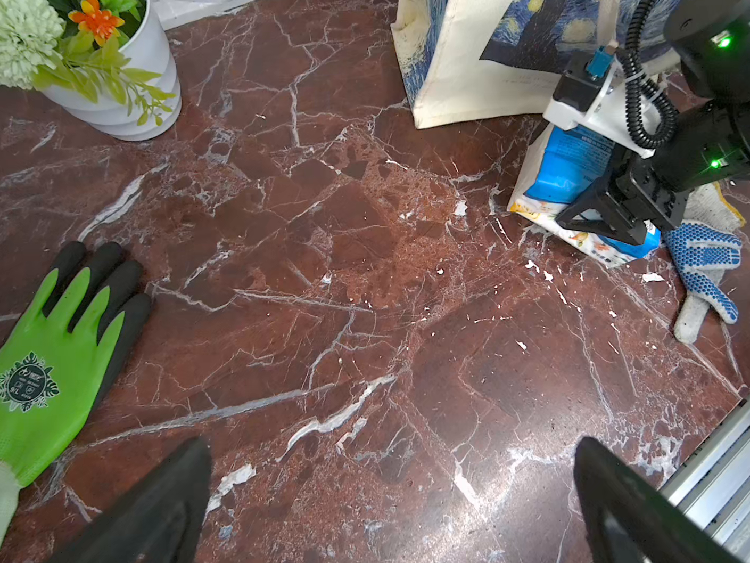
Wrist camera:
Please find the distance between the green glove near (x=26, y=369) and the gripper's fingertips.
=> 14.7in
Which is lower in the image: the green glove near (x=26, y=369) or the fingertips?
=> the fingertips
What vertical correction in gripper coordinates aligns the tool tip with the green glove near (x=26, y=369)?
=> down: 5.1in
